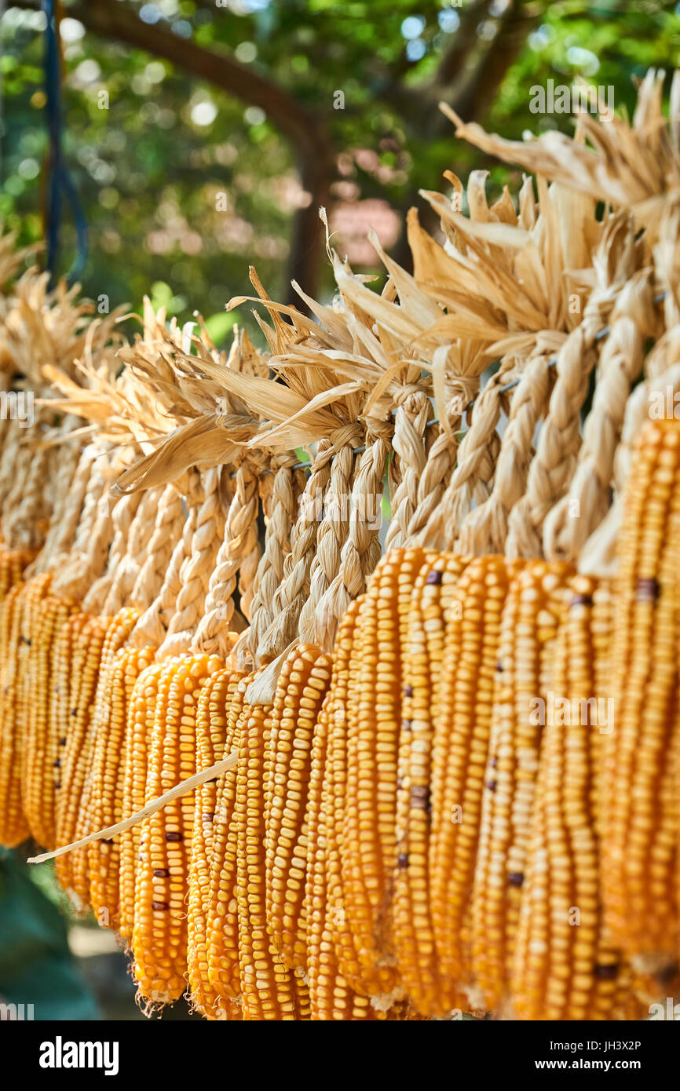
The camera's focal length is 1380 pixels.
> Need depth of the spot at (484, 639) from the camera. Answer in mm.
553 mm
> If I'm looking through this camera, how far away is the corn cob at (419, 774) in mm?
569 mm
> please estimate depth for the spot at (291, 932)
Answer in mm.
647 mm
